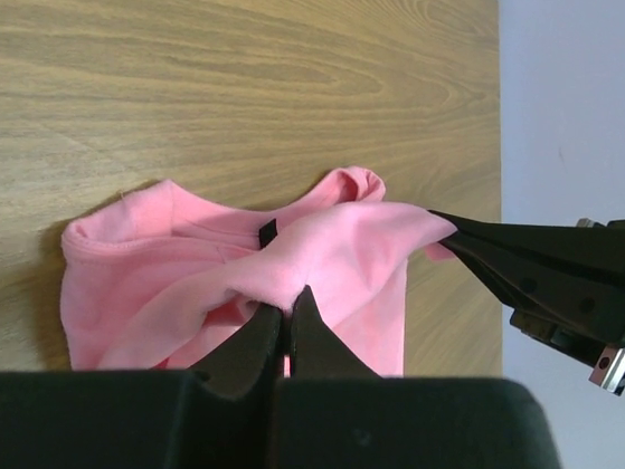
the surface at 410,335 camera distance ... 41.9 cm.
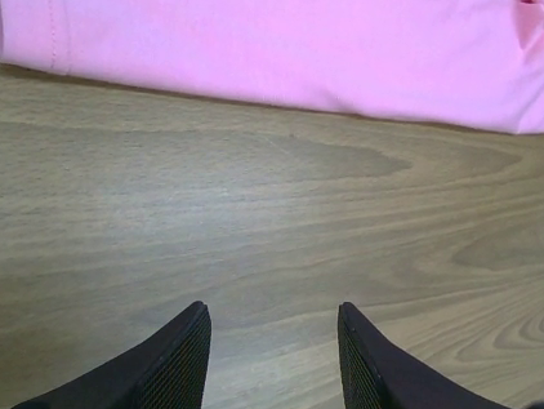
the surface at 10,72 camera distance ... 19.6 cm.
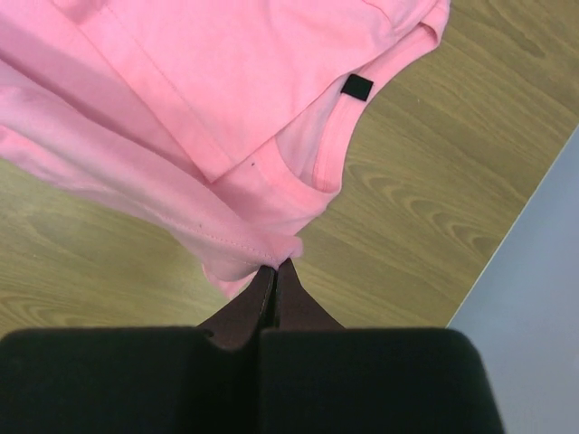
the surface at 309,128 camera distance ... 27.4 cm.
